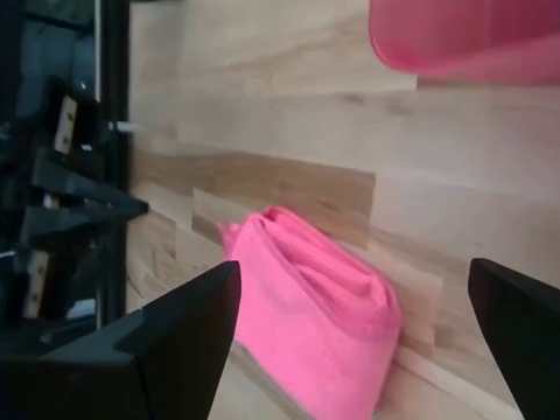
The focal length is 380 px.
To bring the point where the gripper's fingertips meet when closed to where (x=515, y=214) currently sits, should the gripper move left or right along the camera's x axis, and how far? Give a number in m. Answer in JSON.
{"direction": "right", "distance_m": 0.073}

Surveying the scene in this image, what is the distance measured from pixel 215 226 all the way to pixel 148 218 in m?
0.177

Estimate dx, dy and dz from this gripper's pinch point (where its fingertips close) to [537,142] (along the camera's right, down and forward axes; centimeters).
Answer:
(7.8, -4.5, 3.0)

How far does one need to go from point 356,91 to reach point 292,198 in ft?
0.283

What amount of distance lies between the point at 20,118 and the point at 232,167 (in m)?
0.156

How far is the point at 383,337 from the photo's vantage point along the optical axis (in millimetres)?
178

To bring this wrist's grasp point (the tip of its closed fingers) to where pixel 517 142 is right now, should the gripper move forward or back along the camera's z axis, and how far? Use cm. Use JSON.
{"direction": "forward", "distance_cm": 3.6}

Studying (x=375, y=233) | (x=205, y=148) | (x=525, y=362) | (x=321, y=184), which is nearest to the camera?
(x=525, y=362)

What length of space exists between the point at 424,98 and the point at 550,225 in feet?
0.268

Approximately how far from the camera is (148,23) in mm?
471

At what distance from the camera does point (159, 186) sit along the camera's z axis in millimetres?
467

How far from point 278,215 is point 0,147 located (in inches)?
8.06

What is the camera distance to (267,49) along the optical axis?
0.915 ft

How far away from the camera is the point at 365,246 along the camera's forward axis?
0.691 feet

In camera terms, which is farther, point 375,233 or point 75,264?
point 75,264

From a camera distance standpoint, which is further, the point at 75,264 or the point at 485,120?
the point at 75,264

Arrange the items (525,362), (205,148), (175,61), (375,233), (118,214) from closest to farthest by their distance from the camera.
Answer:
(525,362) < (375,233) < (118,214) < (205,148) < (175,61)

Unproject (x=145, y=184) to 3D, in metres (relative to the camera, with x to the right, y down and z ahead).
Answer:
(-0.170, -0.032, 0.504)

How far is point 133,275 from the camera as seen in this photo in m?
0.559

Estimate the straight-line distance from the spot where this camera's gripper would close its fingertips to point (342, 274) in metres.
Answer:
0.105

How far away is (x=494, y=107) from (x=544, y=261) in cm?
6.7

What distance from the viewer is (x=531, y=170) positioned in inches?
5.48

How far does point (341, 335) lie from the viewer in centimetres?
17.9

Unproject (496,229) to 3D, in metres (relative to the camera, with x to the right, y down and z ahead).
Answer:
(0.092, 0.008, 0.151)

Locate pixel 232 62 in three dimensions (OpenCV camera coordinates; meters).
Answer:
(-0.038, -0.123, 0.320)

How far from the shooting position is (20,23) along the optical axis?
0.801m
